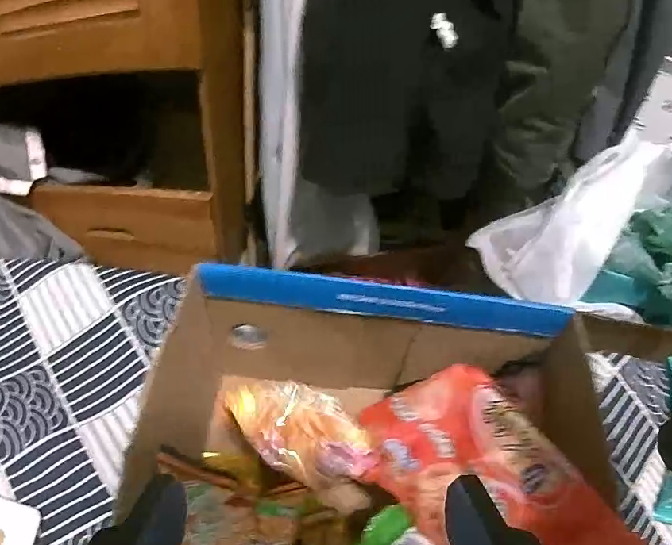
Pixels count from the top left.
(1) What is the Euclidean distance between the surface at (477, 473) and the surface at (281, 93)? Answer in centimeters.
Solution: 48 cm.
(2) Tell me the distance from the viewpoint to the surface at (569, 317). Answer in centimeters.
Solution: 26 cm.
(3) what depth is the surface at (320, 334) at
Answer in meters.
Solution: 0.30 m.
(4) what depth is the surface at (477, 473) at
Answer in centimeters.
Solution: 20 cm.
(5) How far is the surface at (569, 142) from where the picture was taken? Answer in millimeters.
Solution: 472 mm.
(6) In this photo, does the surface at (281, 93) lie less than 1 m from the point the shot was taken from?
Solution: Yes.
